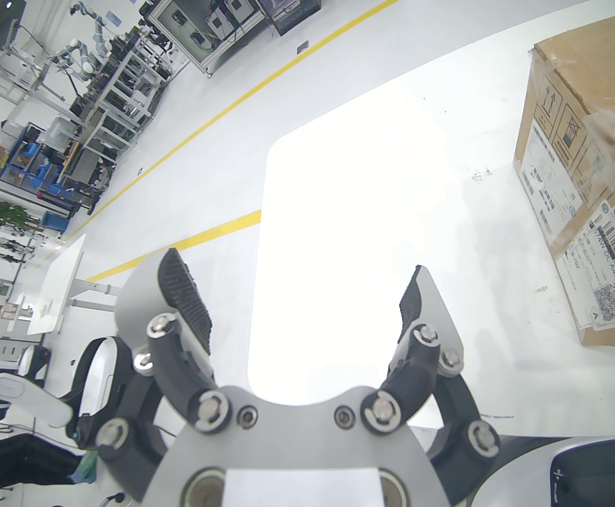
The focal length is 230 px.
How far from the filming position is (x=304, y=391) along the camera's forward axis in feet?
1.134

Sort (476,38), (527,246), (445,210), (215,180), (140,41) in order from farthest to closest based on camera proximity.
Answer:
(140,41) > (215,180) > (476,38) > (445,210) > (527,246)

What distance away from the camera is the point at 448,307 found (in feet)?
0.925

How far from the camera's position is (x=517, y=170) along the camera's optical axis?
0.282 meters

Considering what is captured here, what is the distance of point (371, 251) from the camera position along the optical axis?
0.361 m

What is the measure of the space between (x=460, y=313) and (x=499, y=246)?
0.096 m

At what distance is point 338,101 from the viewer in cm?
140.9

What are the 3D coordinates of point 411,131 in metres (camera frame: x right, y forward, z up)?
(0.194, 0.388, 0.215)

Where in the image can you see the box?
[556,144]

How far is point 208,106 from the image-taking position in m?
2.568

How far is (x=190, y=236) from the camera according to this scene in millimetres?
1829

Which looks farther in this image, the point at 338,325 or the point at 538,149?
the point at 338,325

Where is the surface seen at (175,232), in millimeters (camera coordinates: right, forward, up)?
(-1094, 1994, 208)

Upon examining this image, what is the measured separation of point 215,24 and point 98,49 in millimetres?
2546

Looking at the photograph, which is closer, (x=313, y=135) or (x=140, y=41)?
(x=313, y=135)

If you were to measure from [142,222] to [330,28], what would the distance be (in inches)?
101.17

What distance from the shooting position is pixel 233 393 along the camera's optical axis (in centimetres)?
6.3

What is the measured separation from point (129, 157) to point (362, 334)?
16.128ft
